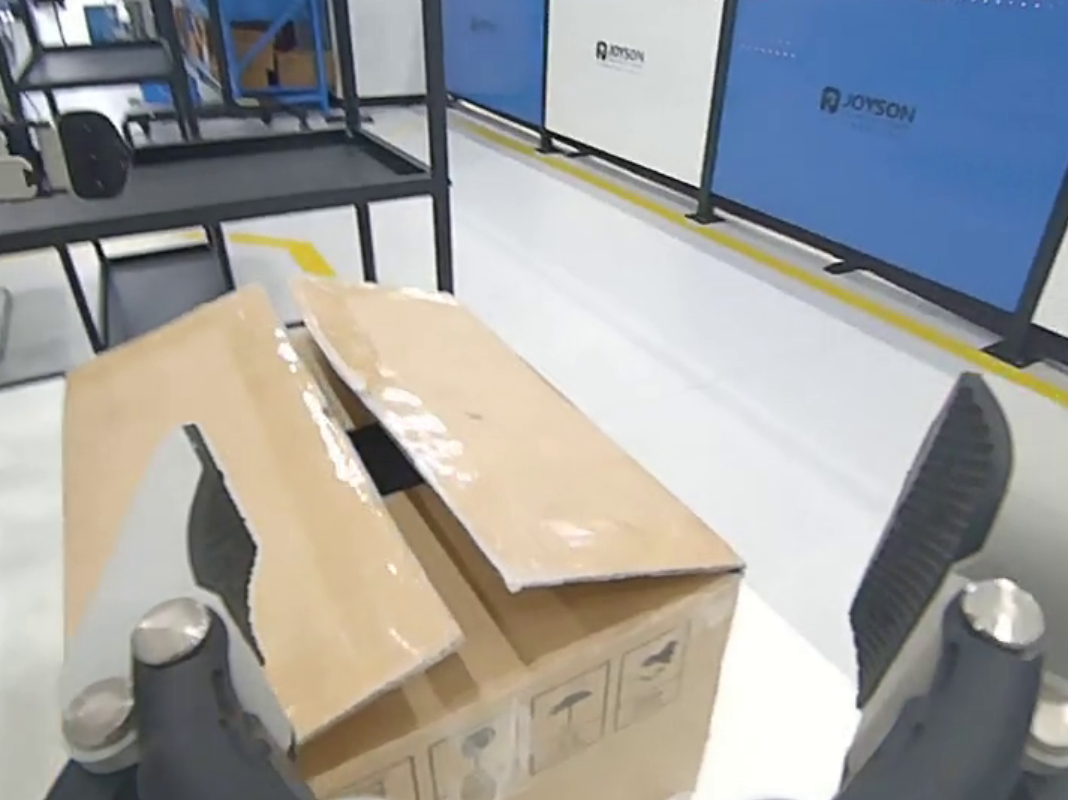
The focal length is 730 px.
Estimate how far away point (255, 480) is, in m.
0.300
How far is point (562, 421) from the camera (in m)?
0.363
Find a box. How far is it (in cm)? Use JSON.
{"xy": [481, 697], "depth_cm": 24.8}
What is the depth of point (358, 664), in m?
0.226
